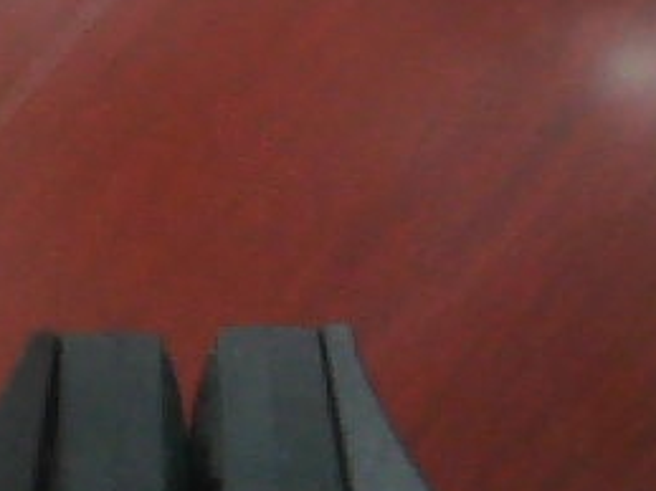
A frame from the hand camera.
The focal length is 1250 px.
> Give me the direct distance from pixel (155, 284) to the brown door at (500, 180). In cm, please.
6.2 cm
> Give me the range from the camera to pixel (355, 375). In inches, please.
4.0 in
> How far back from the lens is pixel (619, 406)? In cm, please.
18.6 cm
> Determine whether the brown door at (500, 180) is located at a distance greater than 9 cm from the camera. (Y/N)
Y
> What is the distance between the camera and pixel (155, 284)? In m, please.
0.221 m
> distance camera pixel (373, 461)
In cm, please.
9.1 cm
